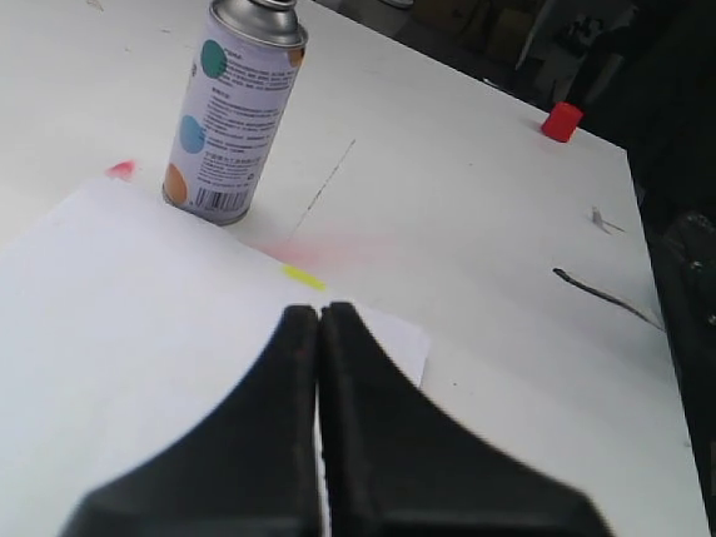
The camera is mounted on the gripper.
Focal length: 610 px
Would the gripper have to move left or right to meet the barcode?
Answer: With the gripper as reference, the barcode sits to the left.
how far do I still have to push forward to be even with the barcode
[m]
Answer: For the fingertips to be even with the barcode, the arm must advance 0.265 metres.
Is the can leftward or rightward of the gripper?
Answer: For alignment with the can, the direction of travel is left.
